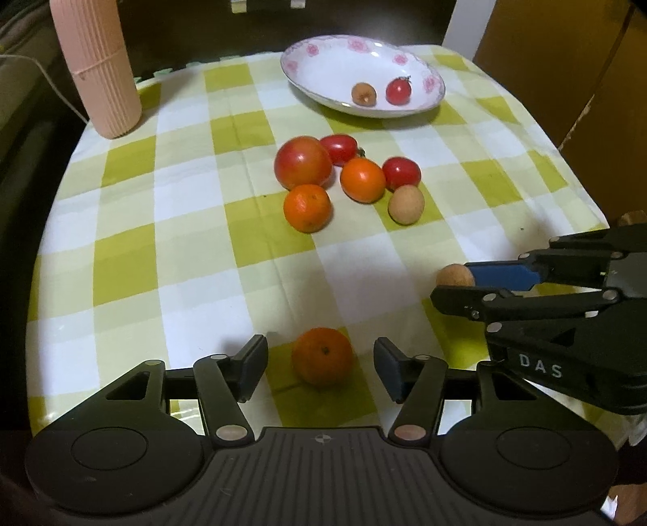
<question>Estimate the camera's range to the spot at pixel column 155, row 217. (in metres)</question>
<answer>roughly 0.203 m</answer>
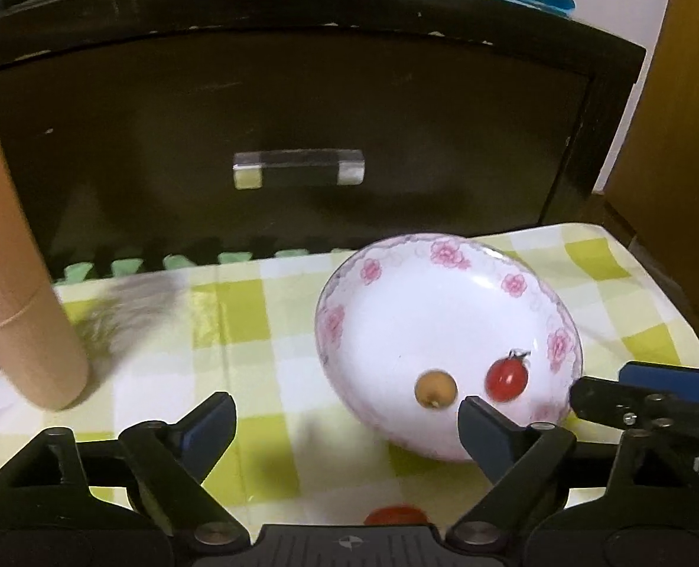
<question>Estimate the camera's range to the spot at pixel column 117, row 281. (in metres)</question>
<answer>roughly 0.319 m</answer>
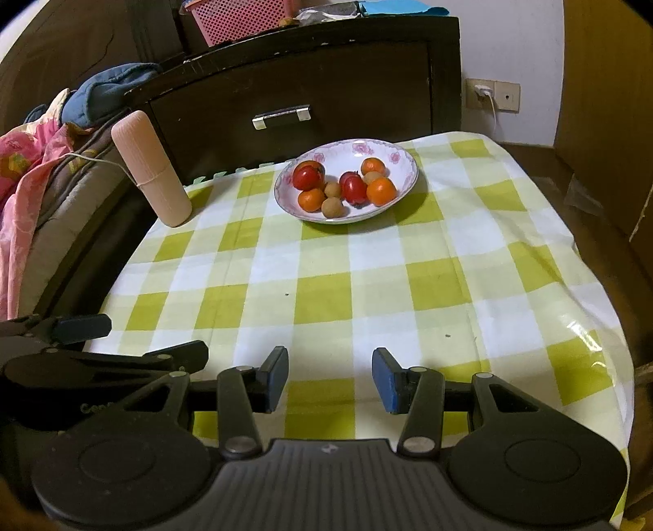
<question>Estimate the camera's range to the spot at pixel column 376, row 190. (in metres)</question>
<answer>roughly 0.329 m</answer>
